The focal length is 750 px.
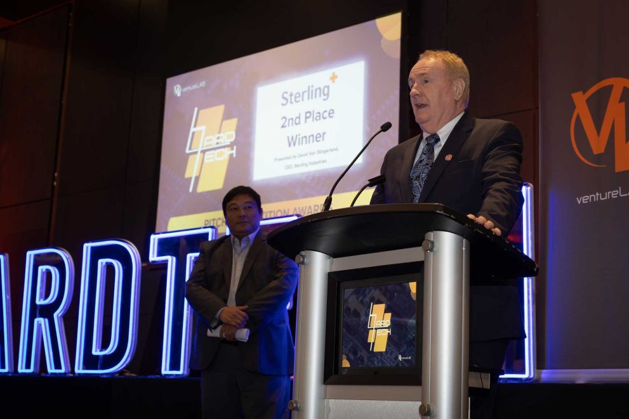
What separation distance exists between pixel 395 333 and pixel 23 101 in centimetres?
642

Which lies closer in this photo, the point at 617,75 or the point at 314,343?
the point at 314,343

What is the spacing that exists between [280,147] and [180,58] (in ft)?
4.46

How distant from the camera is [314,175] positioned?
463 cm

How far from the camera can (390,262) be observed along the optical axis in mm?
1561

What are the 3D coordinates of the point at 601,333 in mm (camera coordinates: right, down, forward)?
(1304, 563, 3418)

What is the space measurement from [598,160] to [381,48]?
1476mm

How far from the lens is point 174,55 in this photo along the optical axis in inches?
225

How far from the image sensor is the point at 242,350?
10.9 ft

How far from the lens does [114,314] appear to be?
16.5 feet

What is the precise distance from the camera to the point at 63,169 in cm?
646

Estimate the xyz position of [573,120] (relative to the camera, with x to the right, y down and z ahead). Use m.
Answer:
(1.29, -0.44, 3.75)

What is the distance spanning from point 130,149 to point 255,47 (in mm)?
1473

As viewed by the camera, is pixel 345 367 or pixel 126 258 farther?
pixel 126 258

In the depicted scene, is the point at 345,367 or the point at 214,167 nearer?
the point at 345,367

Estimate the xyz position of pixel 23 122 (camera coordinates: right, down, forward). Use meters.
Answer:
(-2.72, -0.81, 7.02)

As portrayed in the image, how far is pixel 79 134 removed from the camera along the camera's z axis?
21.0ft

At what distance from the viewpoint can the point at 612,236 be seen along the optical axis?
3463 millimetres

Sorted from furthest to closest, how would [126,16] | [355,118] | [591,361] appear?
[126,16] → [355,118] → [591,361]

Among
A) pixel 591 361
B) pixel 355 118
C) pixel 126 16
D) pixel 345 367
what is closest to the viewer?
pixel 345 367

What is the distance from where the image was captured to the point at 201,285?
3.56 metres

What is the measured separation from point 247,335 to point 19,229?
14.2 ft

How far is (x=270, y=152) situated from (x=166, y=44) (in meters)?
1.53
